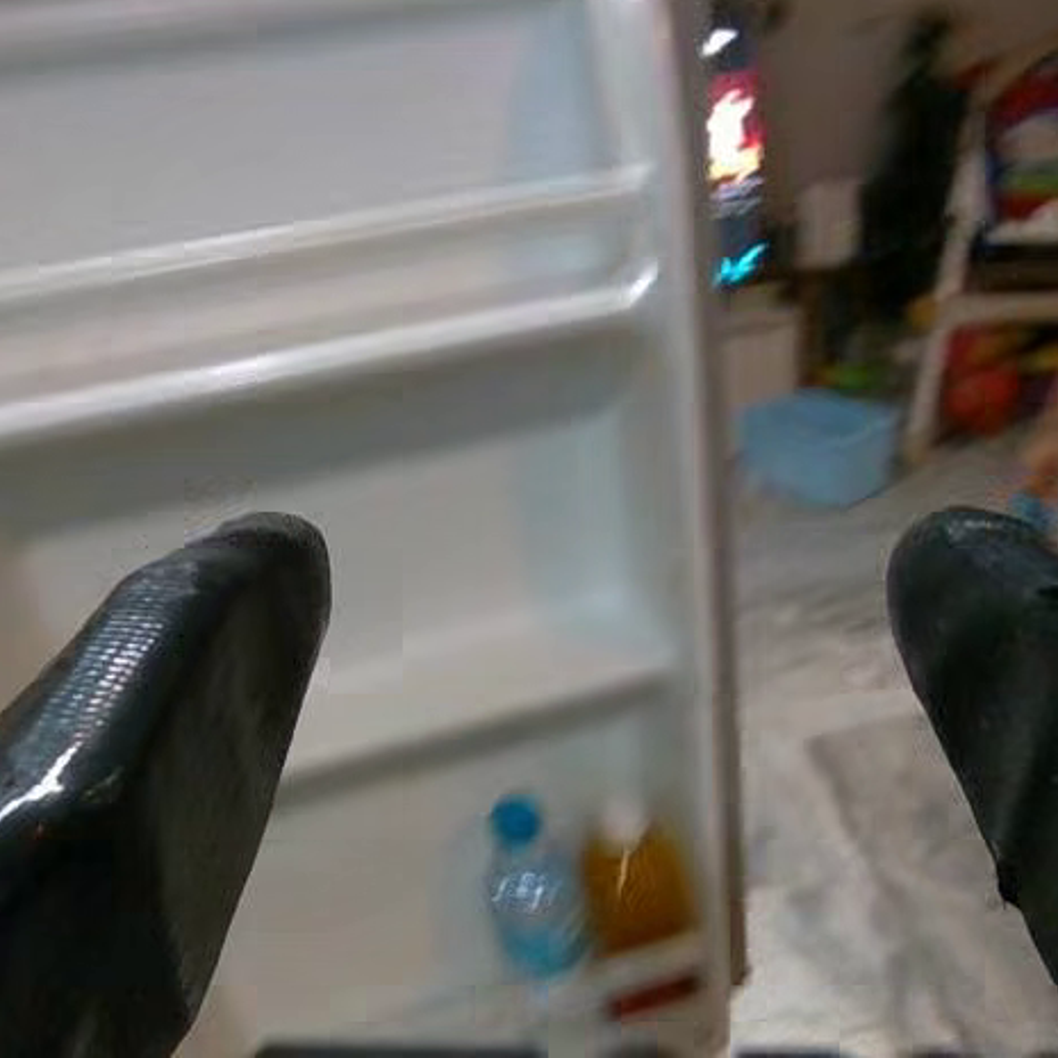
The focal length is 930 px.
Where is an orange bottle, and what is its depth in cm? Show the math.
Position in the image: (635, 886)
Edges: (618, 799), (649, 946)
Span in pixels = √((649 − 618)² + (946 − 799)²) = 150 px
Real span ≈ 9.7 cm
Depth = focal length × real span / span in pixels = 930 × 9.7 / 150 = 60.1 cm
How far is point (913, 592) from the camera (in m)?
0.10
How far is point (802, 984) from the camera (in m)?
0.95
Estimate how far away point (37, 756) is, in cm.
6.0
